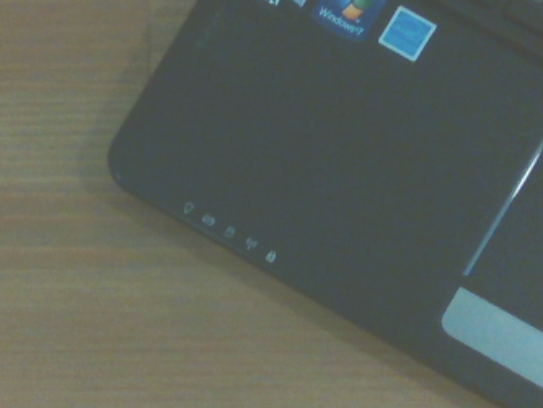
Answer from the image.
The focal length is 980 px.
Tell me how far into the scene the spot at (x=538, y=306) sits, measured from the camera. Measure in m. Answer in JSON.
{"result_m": 0.225}

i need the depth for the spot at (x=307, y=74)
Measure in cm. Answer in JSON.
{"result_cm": 23.2}

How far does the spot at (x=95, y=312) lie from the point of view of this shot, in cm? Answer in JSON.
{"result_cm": 23.0}

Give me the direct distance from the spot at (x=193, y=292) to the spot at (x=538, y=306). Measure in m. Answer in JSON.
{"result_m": 0.077}

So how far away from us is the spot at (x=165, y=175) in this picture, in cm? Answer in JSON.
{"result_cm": 22.8}

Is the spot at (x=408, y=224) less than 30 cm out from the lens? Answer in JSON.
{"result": true}

